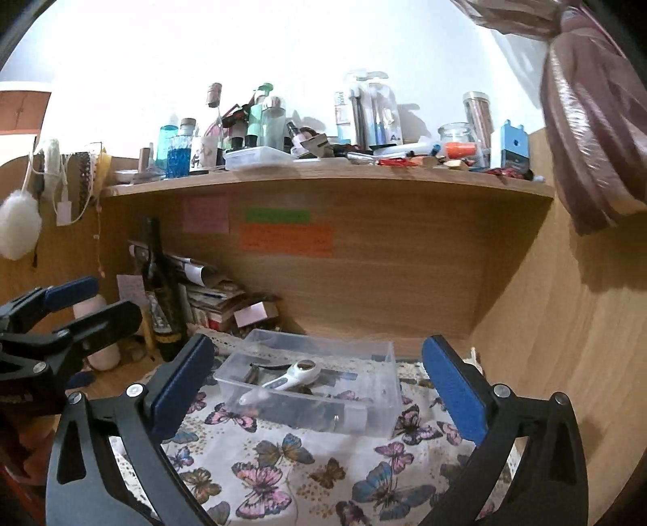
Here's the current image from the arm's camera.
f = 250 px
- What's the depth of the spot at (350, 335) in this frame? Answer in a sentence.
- In camera coordinates, the spot at (350, 335) has a depth of 52.7 cm.
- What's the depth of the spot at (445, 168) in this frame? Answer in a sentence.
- In camera coordinates, the spot at (445, 168) has a depth of 22.5 cm.
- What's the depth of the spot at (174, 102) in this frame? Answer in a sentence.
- In camera coordinates, the spot at (174, 102) has a depth of 51.3 cm.
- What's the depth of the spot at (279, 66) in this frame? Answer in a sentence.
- In camera coordinates, the spot at (279, 66) has a depth of 43.8 cm.
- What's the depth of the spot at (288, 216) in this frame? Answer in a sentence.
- In camera coordinates, the spot at (288, 216) has a depth of 50.1 cm.
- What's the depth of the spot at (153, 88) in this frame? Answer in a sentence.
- In camera coordinates, the spot at (153, 88) has a depth of 51.8 cm.
